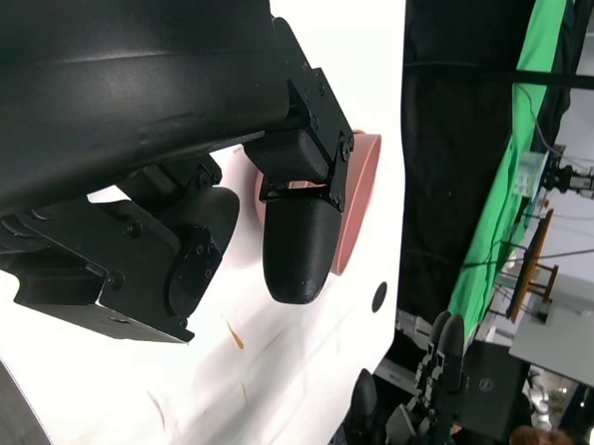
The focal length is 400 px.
Q1. Tell me the distance from the viewpoint to the surface at (392,262). (in centimeters)
A1. 74 centimetres

Q2. the surface at (309,424) vs the surface at (352,440), which is further away
A2. the surface at (309,424)

Q3. What is the distance between the camera and the surface at (584,126) in centimeters?
A3. 166 centimetres

